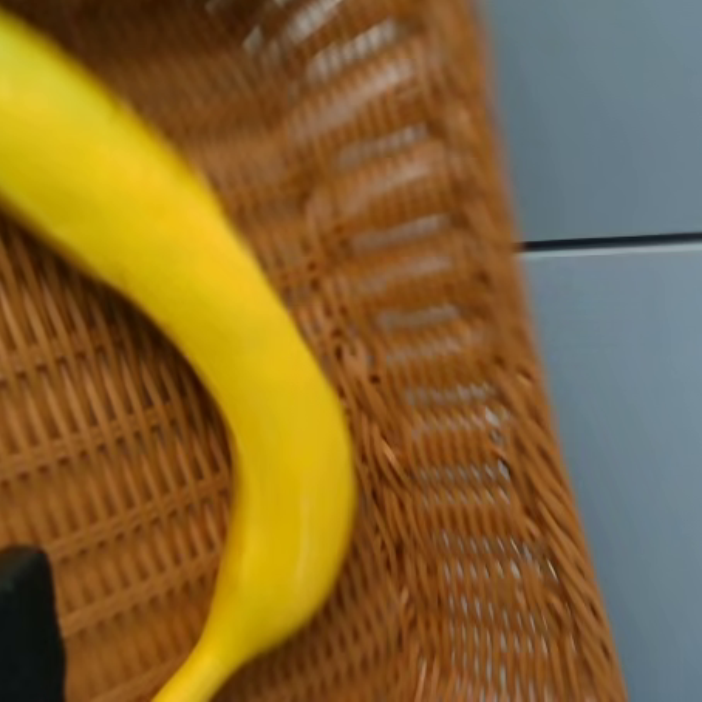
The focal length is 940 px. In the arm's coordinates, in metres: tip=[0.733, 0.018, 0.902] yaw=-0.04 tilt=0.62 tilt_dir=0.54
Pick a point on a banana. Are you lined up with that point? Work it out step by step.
Banana: at (203, 302)
Where the gripper would land if lowered straight down: (76, 406)
Error right in the image: about 0.026 m
Error up in the image: about 0.029 m
Image right, in the arm's axes = (cos(yaw), sin(yaw)) = (cos(-0.04), sin(-0.04)) = (0.999, -0.040)
Image up, in the arm's axes = (-sin(yaw), cos(yaw)) = (0.040, 0.999)
Move = error right * image right + error up * image up = 0.026 * (0.999, -0.040) + 0.029 * (0.040, 0.999) = (0.027, 0.028) m
Goal = tip + move = (0.733, 0.018) + (0.027, 0.028) = (0.760, 0.046) m
Distance to move = sqrt(0.027^2 + 0.028^2) = 0.039 m
Lined up (within 0.02 m)? 0.039 >= 0.02, so no
